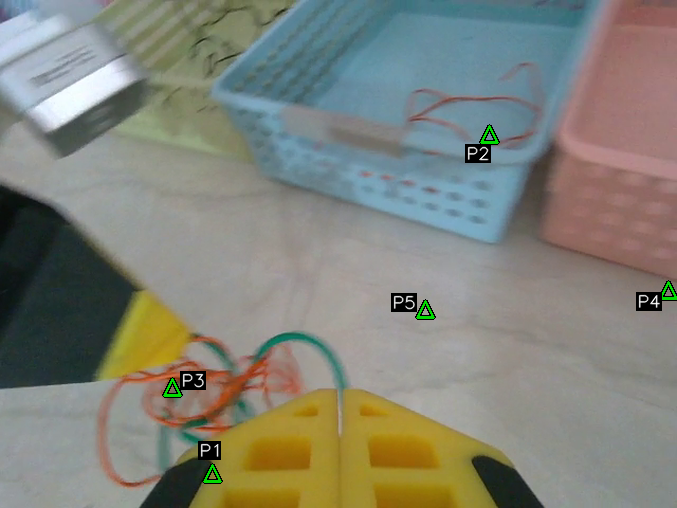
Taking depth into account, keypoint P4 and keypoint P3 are 28.7 cm apart.
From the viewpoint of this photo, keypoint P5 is 24.8 cm away.
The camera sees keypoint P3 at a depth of 24.5 cm.
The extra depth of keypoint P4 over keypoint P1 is 16.9 cm.
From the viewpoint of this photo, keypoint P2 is 31.8 cm away.
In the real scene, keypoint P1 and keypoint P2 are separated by 31.8 cm, point to point.
